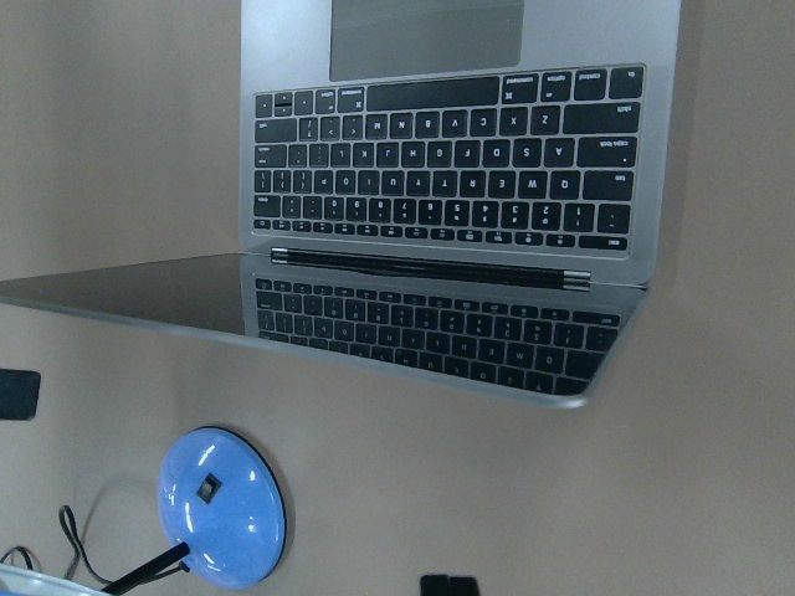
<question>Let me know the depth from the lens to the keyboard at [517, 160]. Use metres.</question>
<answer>0.347 meters</answer>
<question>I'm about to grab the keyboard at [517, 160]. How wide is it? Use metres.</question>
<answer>0.105 meters</answer>
